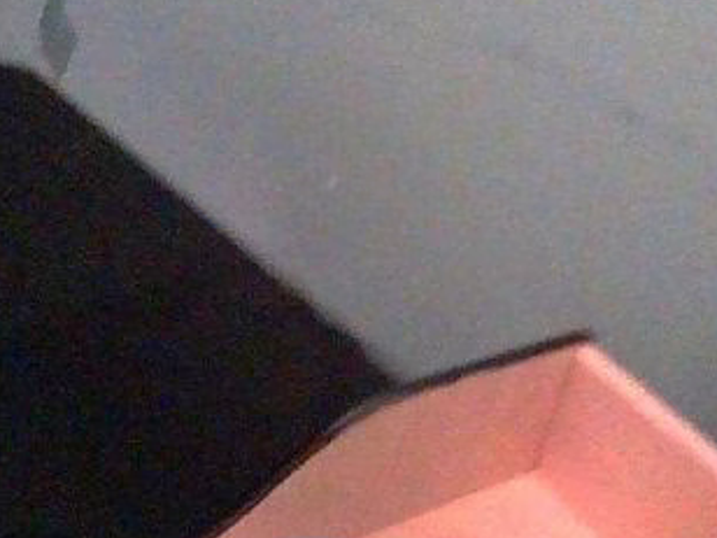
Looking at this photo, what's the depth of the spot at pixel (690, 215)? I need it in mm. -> 331 mm.
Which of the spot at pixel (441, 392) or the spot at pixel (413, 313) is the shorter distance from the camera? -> The spot at pixel (441, 392).
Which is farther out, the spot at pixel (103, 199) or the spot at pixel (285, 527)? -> The spot at pixel (103, 199).
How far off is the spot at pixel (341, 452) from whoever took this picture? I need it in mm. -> 252 mm.
